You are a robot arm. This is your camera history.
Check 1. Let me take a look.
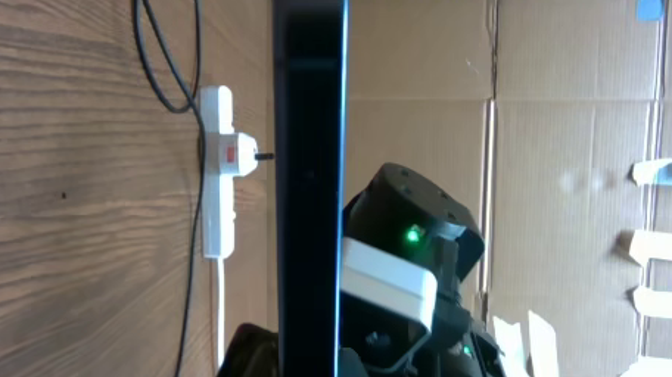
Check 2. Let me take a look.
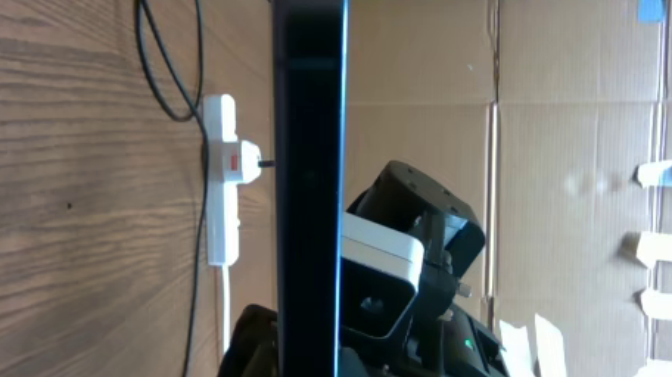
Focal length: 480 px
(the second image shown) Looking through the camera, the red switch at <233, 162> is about 22 inches away.
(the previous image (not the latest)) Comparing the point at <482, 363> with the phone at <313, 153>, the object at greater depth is the point at <482, 363>.
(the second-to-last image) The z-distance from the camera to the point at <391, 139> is 38 inches.
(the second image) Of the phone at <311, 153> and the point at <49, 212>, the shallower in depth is the phone at <311, 153>.
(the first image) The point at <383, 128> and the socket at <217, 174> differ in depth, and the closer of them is the socket at <217, 174>.
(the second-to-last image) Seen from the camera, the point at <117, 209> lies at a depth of 14 inches.
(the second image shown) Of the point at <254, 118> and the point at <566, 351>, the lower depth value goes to the point at <254, 118>.
